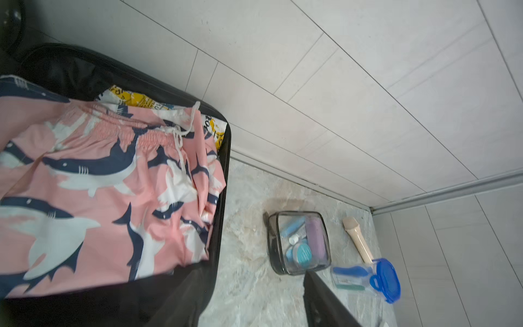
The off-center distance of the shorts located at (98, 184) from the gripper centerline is twenty-two centimetres left.
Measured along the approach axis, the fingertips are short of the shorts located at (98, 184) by seventeen centimetres.
